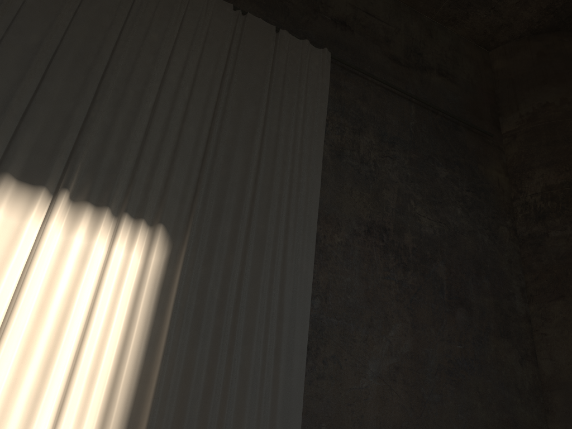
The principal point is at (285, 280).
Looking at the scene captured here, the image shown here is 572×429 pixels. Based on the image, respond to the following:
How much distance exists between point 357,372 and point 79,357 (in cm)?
317

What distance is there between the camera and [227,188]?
6.05m

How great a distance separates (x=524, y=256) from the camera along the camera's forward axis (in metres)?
8.32

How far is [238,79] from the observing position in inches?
274

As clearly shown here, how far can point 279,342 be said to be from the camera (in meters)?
5.50

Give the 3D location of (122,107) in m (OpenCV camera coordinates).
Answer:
(-1.96, -2.07, 5.87)

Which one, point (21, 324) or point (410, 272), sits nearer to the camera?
point (21, 324)

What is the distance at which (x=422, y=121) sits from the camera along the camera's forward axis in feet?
28.7

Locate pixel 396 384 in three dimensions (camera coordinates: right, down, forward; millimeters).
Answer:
(1392, 1302, 6161)

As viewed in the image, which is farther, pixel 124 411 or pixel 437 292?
pixel 437 292

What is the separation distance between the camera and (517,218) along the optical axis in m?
8.72

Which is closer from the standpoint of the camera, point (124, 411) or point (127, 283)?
point (124, 411)

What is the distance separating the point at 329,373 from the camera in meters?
5.81

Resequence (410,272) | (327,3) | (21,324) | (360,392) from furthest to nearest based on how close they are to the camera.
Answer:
1. (327,3)
2. (410,272)
3. (360,392)
4. (21,324)

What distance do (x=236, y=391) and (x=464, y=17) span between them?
9.50m

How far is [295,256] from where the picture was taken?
608 centimetres

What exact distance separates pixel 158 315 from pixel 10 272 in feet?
4.64

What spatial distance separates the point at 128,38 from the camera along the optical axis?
20.7 feet

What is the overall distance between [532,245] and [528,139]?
235 cm

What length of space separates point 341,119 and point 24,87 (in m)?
4.48

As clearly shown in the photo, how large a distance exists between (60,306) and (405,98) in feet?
22.8

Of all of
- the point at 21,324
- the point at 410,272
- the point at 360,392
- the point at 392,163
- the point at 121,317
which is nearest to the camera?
the point at 21,324

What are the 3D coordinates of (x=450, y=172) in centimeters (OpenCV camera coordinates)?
(284, -186, 848)
